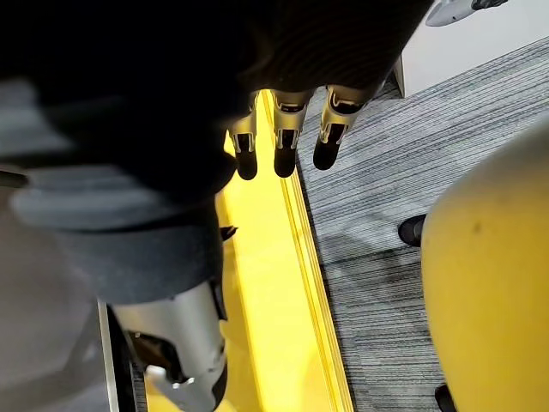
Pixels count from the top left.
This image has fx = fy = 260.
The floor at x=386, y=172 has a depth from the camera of 22.3 inches.
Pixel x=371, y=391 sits 22.4 inches from the camera.
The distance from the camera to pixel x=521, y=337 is 5.0 inches.
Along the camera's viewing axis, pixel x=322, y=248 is 25.2 inches out.
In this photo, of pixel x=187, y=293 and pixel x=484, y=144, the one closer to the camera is pixel x=187, y=293.
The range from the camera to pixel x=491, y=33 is 15.9 inches.
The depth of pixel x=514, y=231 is 5.2 inches.
